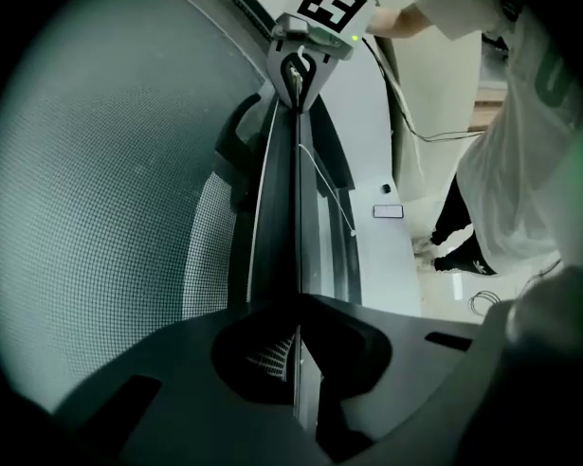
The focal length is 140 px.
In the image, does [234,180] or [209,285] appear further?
[234,180]

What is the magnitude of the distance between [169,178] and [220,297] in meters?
0.119

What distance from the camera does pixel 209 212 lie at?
129mm

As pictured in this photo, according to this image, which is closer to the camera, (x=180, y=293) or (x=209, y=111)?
(x=180, y=293)

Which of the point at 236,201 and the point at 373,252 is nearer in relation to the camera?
the point at 236,201

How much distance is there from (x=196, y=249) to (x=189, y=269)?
0.082 feet

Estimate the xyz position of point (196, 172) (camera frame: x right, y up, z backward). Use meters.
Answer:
(-0.094, 0.059, -0.120)

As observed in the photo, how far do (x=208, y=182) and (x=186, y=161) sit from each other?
0.099ft

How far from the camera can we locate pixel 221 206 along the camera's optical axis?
139mm

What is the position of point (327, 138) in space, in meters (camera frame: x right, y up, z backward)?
(0.153, 0.404, -0.532)

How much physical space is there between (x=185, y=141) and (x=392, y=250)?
0.912 m

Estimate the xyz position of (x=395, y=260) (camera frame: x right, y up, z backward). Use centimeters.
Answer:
(56.7, -15.7, -67.0)

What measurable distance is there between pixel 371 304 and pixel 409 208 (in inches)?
38.12

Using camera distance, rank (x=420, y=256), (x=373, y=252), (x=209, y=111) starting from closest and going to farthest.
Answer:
(x=209, y=111) → (x=373, y=252) → (x=420, y=256)

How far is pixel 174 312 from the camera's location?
94mm

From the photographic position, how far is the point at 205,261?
0.384ft

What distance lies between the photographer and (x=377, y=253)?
0.732 meters

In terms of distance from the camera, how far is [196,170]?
0.395 ft

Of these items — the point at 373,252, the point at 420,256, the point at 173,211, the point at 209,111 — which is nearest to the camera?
the point at 173,211

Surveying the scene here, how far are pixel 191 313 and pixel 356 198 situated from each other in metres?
0.972

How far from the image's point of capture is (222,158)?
143 millimetres

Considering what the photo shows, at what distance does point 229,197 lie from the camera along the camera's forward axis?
0.148 meters

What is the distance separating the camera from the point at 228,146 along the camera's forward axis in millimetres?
149
